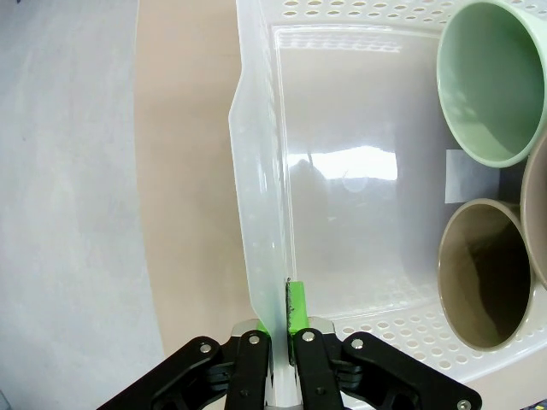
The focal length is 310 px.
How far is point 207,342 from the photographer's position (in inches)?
4.01

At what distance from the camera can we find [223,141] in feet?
0.673

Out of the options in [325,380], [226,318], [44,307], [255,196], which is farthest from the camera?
[44,307]

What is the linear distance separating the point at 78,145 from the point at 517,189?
4.595ft

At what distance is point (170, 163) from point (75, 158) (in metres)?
1.212

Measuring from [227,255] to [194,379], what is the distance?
0.450ft

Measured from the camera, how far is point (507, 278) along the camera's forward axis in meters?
0.169

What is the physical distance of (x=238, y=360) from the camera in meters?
0.093

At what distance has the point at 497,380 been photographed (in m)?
0.231

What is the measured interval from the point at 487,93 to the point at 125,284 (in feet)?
4.604

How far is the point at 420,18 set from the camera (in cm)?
16.0

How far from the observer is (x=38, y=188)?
1182 millimetres

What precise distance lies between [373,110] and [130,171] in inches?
44.09

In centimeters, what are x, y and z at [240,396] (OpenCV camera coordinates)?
(-0.9, 5.4, 7.7)

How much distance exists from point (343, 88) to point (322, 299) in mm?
146

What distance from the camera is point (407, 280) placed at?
21.0 centimetres

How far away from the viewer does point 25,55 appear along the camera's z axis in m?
1.033

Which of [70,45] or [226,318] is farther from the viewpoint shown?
[70,45]

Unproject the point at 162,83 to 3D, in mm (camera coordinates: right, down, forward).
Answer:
(-79, -90, 200)

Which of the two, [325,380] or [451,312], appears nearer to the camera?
[325,380]

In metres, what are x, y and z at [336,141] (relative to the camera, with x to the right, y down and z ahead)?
(0.040, -0.043, 0.191)

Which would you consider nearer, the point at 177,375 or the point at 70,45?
the point at 177,375

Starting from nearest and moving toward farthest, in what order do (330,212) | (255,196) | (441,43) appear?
(255,196)
(441,43)
(330,212)
